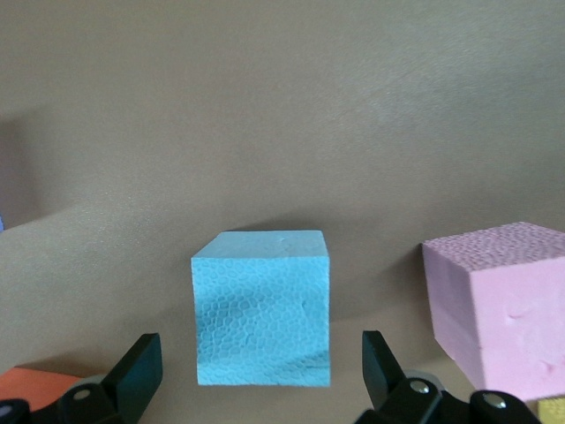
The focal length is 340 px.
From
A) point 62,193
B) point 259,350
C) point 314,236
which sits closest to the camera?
point 259,350

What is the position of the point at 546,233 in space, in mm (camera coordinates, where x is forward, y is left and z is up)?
(175, -136, -10)

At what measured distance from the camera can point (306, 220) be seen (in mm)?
201

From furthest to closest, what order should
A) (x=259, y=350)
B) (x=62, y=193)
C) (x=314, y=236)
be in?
(x=62, y=193)
(x=314, y=236)
(x=259, y=350)

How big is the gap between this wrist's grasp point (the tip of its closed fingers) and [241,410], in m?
0.087

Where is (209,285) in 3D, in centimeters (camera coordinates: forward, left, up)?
(14.2, 3.1, -3.0)

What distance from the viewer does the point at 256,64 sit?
191 mm

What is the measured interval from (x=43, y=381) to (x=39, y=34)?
20.8cm

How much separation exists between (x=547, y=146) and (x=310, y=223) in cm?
14.0

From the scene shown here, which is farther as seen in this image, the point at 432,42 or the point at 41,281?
the point at 41,281

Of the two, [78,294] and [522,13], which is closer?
[522,13]

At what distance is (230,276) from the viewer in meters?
0.141

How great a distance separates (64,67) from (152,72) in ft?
0.170

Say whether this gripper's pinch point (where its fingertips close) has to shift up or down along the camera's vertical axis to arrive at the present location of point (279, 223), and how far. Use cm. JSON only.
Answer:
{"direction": "up", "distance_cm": 5.4}

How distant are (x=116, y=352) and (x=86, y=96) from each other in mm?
158

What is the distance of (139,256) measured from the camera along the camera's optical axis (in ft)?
0.680

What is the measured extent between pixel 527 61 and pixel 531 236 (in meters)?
0.096

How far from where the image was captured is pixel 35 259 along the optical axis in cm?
21.0

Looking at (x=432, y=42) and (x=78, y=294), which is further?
(x=78, y=294)

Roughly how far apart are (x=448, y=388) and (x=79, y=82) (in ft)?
0.944

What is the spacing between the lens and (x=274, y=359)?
0.144 metres

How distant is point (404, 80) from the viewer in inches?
7.43

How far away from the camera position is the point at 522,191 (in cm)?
19.4

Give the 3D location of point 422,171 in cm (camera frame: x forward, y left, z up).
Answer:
(19.5, -7.9, 2.4)

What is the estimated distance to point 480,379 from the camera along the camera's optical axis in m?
0.152

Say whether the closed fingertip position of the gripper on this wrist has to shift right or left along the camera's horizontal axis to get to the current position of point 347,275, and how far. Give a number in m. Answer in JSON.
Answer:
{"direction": "right", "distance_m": 0.048}

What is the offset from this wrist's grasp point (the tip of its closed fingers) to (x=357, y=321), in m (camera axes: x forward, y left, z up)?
(0.044, -0.055, -0.006)
